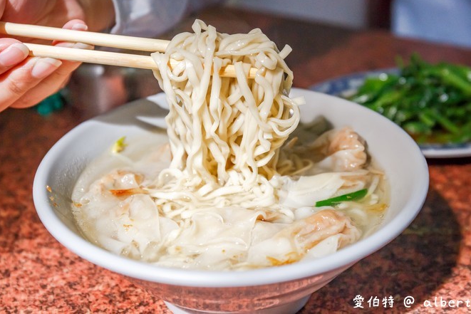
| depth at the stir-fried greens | 25 inches |
